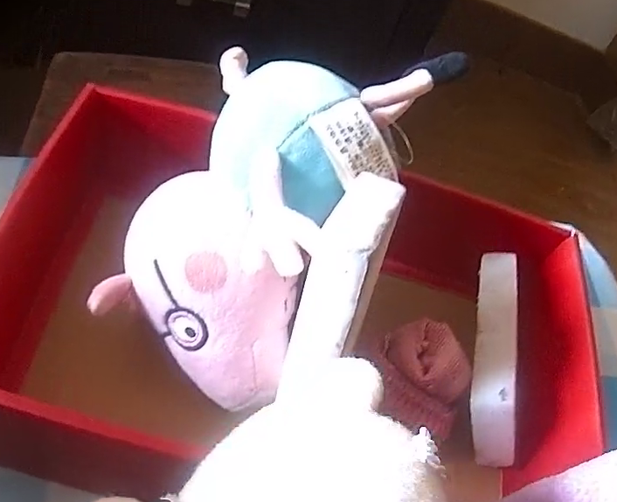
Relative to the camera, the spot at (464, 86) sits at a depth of 111 cm.
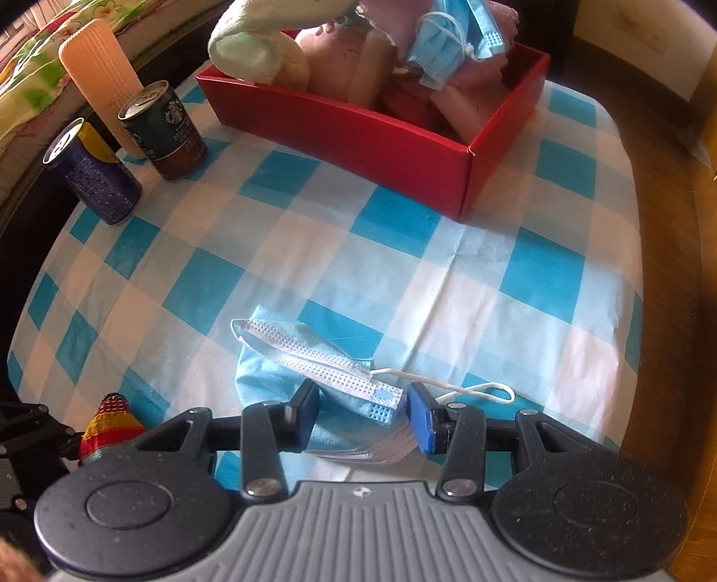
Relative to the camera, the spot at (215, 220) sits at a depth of 25 cm.
